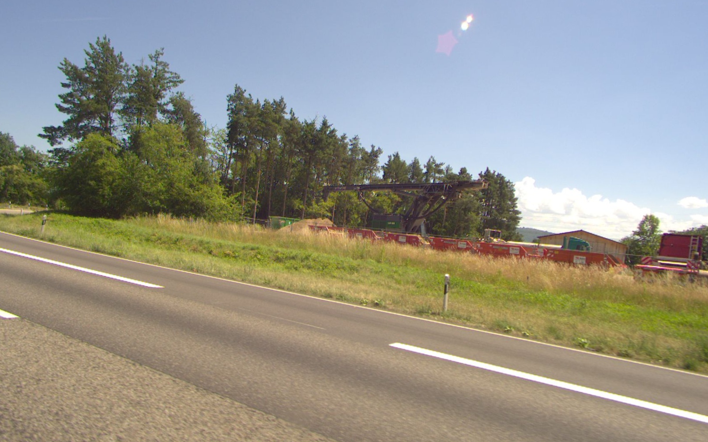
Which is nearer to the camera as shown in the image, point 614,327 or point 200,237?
point 614,327

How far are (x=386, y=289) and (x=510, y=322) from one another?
5.51 m

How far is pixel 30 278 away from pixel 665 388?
1182cm

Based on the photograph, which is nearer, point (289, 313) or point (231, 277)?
point (289, 313)

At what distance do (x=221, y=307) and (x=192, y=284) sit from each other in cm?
336

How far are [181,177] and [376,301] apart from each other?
32.6m

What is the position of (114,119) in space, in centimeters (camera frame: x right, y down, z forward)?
(-2624, -1067, 4703)

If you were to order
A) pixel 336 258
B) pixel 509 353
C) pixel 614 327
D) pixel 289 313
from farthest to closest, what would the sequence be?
1. pixel 336 258
2. pixel 614 327
3. pixel 289 313
4. pixel 509 353

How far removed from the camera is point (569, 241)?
6268 centimetres

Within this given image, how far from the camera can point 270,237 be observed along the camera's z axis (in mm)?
25116

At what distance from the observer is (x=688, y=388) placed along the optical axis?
22.4 ft

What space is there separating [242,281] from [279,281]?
1304 mm

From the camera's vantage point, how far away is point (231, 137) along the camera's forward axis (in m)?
57.0

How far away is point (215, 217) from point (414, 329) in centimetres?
3484

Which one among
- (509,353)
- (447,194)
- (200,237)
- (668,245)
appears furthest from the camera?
(447,194)

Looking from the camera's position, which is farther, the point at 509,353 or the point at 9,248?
the point at 9,248

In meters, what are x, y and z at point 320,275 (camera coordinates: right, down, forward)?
(-1.43, 2.22, 18.12)

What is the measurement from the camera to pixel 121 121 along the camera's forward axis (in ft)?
156

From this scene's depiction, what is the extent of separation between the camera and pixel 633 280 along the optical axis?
20594 mm

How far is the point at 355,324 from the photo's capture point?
8.55 metres

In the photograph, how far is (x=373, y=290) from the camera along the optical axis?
1511 cm

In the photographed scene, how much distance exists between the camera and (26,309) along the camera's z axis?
6.14 meters

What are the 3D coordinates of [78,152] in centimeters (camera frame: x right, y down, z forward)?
(-2622, -628, 4051)
